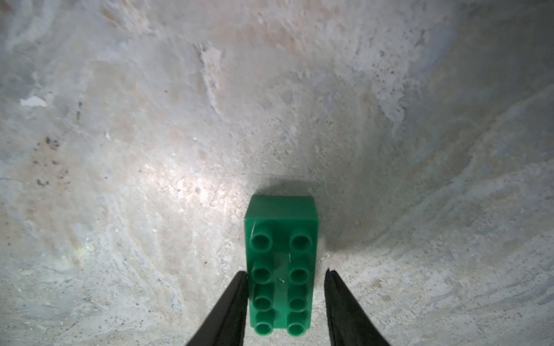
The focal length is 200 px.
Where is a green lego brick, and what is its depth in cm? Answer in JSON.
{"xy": [280, 219], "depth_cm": 8.1}
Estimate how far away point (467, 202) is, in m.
0.099
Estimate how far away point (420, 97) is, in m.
0.083
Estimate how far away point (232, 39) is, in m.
0.077
